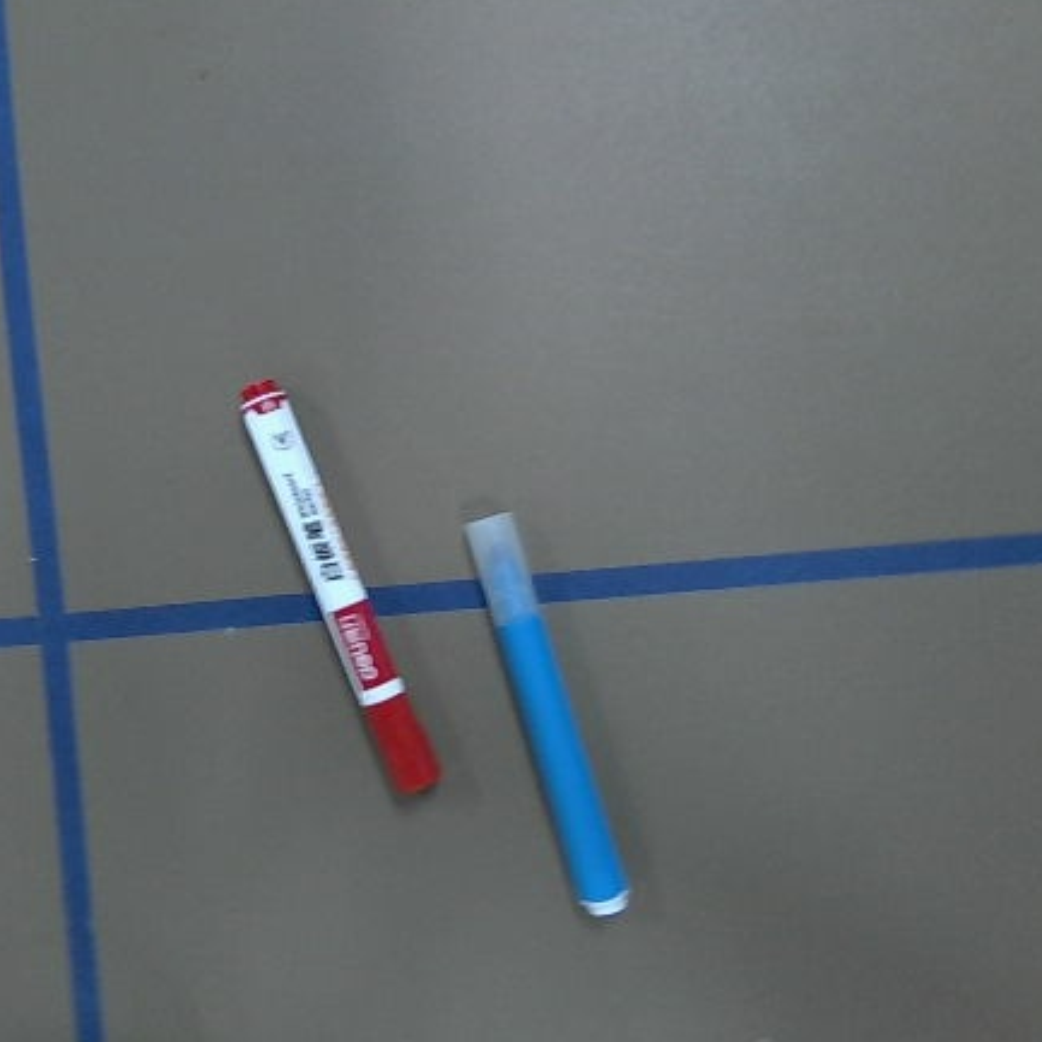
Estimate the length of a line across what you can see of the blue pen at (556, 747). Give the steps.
Physical span ~ 13.1 cm
Edges: (484, 518), (609, 913)
Span in the image = sqrt((609 - 484)**2 + (913 - 518)**2) = 414 px
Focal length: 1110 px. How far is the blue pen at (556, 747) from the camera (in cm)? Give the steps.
Distance from the camera = focal length * physical span / span in the image = 1110 * 13.1 / 414 = 35.1 cm
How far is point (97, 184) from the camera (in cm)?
39.1
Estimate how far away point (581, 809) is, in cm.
34.8
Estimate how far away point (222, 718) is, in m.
0.38
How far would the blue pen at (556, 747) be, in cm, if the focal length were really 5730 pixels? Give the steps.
Distance from the camera = focal length * physical span / span in the image = 5730 * 13.1 / 414 = 181.3 cm
